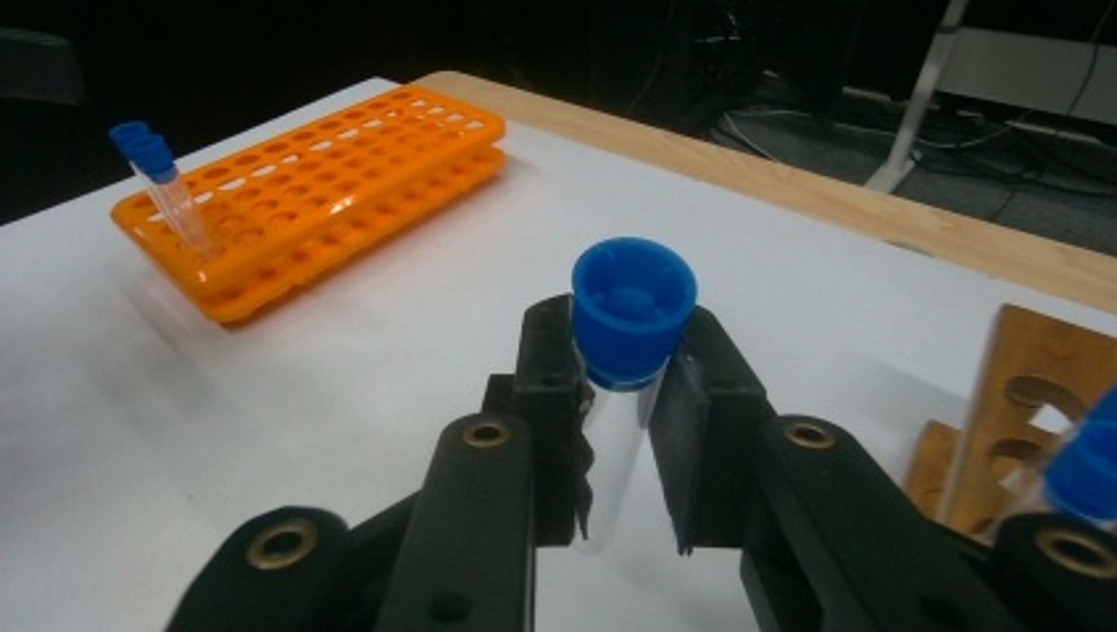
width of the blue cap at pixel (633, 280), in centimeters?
1.7

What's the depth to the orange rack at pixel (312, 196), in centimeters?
35.9

